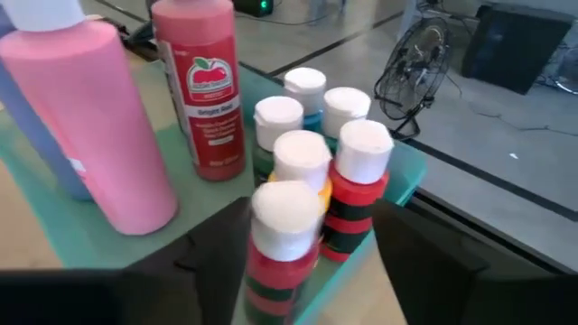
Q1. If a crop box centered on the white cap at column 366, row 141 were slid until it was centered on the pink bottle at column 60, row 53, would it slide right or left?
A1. Left.

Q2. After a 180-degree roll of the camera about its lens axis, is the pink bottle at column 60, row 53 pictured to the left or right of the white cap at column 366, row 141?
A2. Right.

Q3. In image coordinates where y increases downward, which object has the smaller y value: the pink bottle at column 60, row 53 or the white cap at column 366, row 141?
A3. The pink bottle.

